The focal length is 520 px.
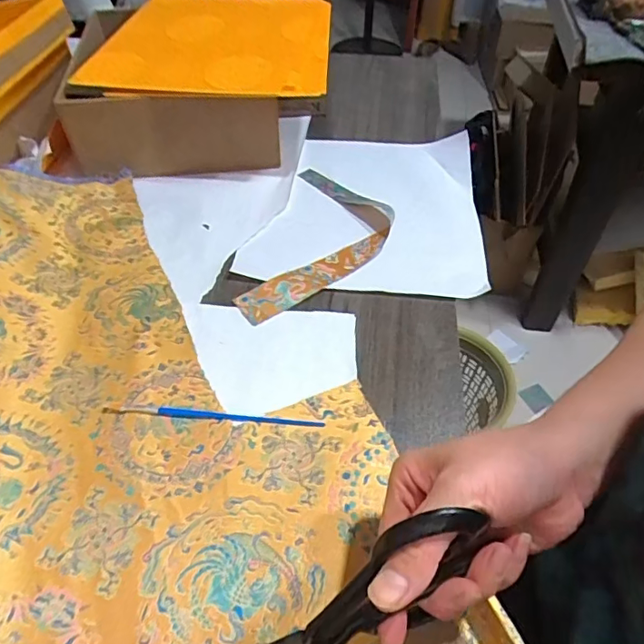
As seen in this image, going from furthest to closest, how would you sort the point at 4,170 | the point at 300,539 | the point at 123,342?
the point at 4,170 → the point at 123,342 → the point at 300,539

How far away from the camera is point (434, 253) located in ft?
1.69

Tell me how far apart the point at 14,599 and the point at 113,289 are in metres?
0.26

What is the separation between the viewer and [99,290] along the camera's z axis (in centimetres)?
48.4

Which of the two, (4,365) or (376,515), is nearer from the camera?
(376,515)

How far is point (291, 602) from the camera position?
0.31 metres

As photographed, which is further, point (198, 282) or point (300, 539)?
point (198, 282)

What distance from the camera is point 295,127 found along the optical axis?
0.66m

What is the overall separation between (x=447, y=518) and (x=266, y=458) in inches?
6.80

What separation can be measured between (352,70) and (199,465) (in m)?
0.60

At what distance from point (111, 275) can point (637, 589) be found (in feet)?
1.51

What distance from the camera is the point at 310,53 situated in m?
0.56

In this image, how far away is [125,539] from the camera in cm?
33.6

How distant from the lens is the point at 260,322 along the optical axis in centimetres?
45.2

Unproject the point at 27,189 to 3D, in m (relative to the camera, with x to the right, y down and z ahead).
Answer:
(-0.296, -0.134, 0.528)

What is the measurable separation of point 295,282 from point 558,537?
0.969ft

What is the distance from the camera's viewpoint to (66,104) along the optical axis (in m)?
0.53

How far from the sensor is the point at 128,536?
33.8 centimetres

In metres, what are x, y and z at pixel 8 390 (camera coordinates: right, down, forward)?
(-0.236, 0.051, 0.397)

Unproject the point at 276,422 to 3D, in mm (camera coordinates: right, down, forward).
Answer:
(-34, 75, 388)

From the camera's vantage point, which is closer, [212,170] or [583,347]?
[212,170]

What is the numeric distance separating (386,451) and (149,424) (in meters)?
0.17

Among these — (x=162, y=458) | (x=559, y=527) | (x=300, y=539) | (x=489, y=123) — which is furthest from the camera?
(x=489, y=123)
